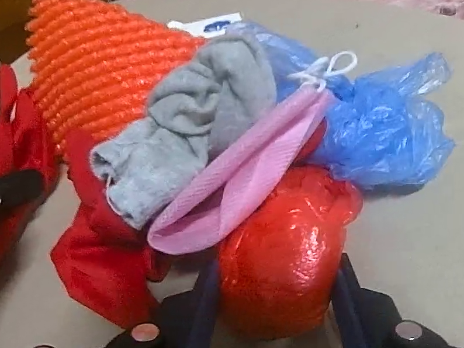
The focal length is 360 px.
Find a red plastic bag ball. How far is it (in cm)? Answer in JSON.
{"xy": [280, 263], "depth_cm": 10.6}
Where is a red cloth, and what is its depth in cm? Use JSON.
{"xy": [104, 263], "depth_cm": 13.5}
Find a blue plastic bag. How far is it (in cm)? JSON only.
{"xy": [384, 139], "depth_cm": 14.7}
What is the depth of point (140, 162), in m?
0.12
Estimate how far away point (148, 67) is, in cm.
15.9
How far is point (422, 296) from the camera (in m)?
0.13
